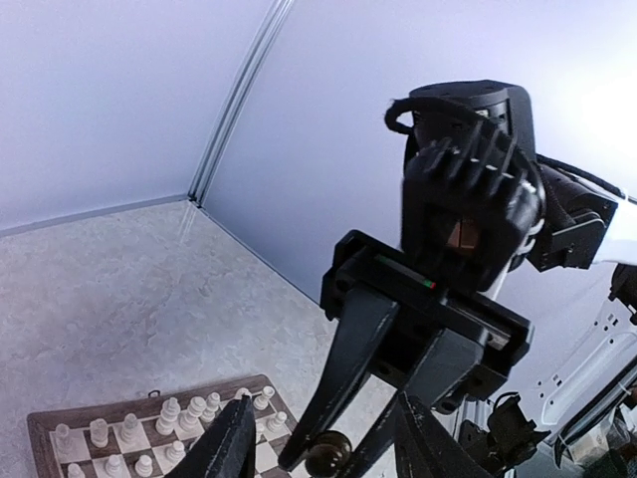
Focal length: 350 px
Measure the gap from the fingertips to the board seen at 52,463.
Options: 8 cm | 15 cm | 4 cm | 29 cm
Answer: 29 cm
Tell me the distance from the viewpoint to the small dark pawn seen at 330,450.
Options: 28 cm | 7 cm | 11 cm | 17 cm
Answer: 11 cm
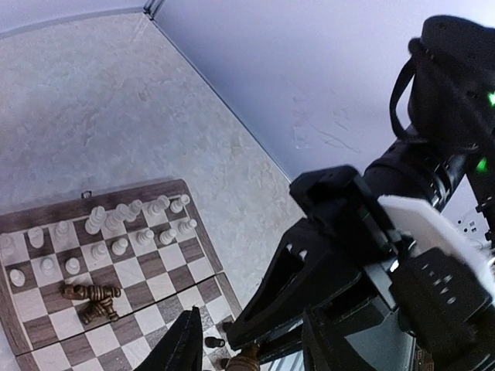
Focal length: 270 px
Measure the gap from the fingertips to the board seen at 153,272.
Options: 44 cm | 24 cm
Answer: 24 cm
